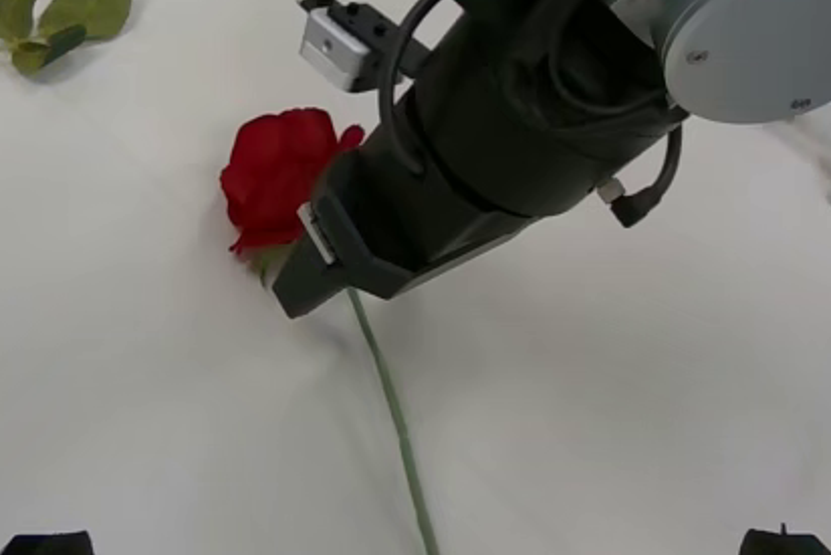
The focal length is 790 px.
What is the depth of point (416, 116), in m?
0.309
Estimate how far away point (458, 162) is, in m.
0.296
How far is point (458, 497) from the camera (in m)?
0.392
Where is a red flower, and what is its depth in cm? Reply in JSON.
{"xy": [267, 178], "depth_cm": 40.6}
